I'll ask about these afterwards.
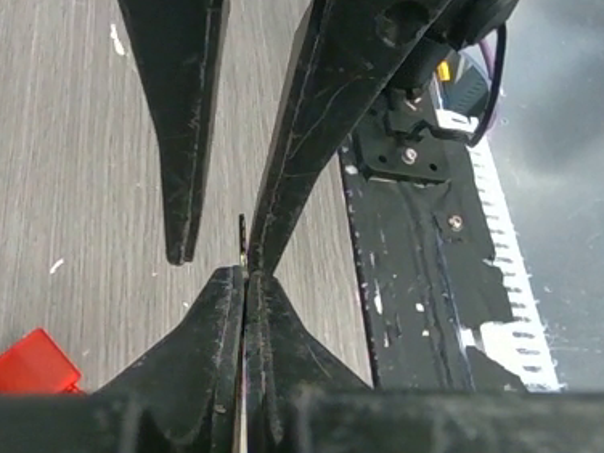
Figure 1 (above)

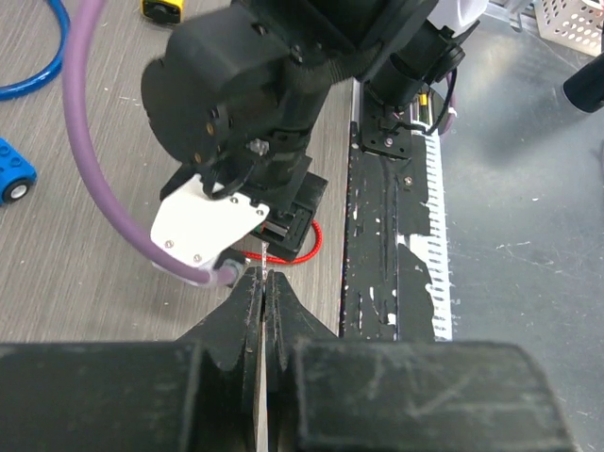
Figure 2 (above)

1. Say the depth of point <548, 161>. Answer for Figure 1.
~55.4 cm
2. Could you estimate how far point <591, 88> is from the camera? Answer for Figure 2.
~67.1 cm
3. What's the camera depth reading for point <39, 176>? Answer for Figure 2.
~37.5 cm
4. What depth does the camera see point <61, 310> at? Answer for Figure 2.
~33.8 cm
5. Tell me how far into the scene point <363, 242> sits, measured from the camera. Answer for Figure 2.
~46.7 cm
